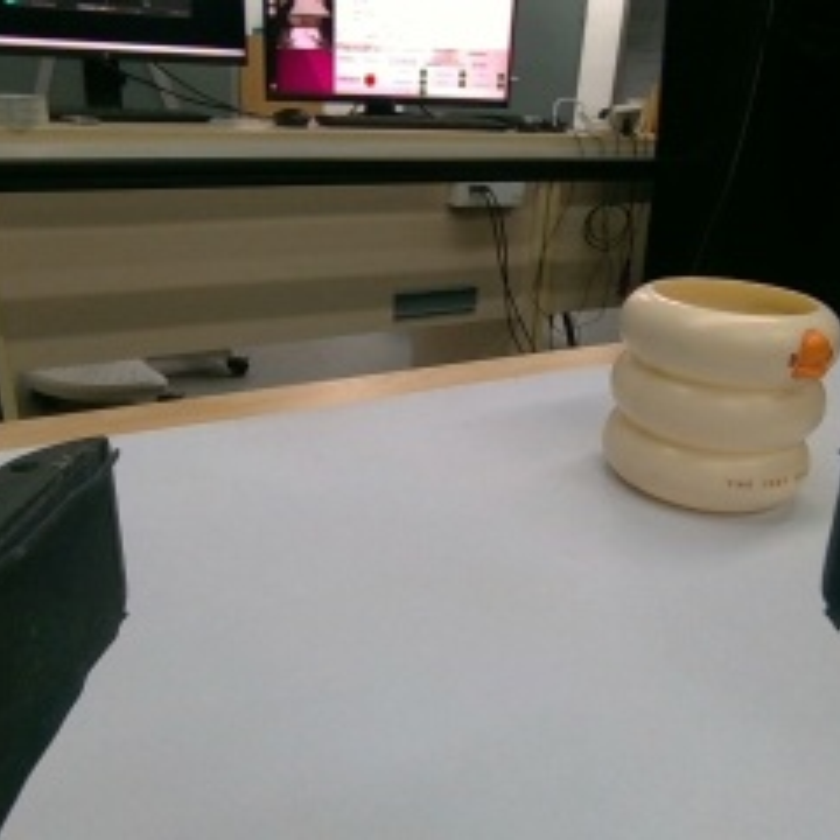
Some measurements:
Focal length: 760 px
**So how far away from us is the pot in this picture? Give it in cm. No need to be exact.**
35 cm

**gripper aperture needed for the pot? Give it in cm. No need to be exact.**
10 cm

